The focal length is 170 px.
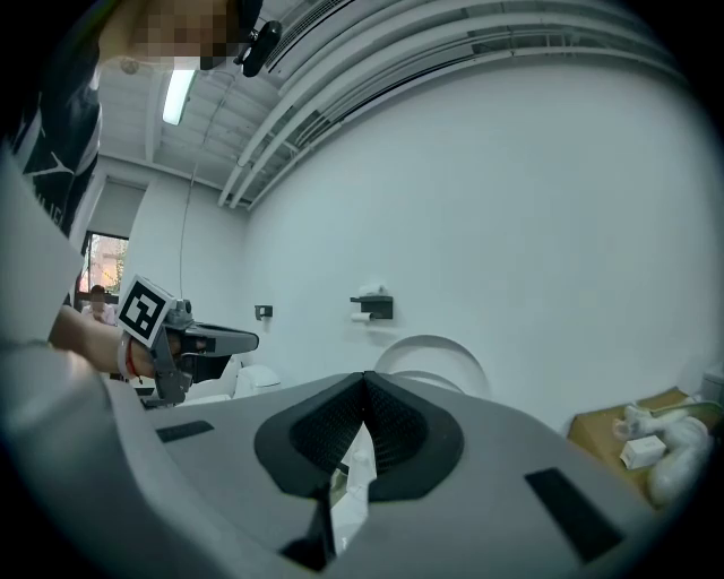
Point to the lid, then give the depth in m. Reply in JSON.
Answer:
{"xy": [436, 351], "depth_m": 0.433}

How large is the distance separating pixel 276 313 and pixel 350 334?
2.639 feet

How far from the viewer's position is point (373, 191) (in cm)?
86.6

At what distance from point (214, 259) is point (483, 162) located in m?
2.805

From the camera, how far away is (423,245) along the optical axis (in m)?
0.675

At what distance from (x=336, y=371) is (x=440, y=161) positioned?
1.189 metres

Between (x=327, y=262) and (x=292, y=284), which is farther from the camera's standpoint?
(x=292, y=284)

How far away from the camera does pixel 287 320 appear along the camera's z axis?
1.211 metres

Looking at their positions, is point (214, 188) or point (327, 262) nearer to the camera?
point (327, 262)

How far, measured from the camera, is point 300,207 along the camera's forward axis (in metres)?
1.320

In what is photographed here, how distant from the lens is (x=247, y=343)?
0.206 metres

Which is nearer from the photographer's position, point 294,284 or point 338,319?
point 338,319

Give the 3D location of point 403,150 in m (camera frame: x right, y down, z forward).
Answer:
(0.225, -0.760, 0.780)

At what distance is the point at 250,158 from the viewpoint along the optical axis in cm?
140.6

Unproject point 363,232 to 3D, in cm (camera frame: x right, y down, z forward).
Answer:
(0.7, -29.8, 87.5)

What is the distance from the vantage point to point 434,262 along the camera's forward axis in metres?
0.642

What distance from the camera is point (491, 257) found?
0.517 metres

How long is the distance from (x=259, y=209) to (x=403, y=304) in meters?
2.324
